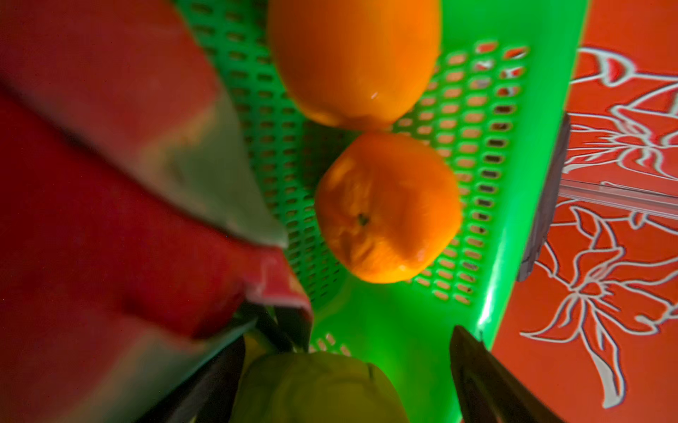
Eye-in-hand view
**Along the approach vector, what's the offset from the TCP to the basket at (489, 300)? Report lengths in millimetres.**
38 millimetres

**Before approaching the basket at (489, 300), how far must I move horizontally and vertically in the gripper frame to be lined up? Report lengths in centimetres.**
right: 8.6 centimetres, down: 2.2 centimetres

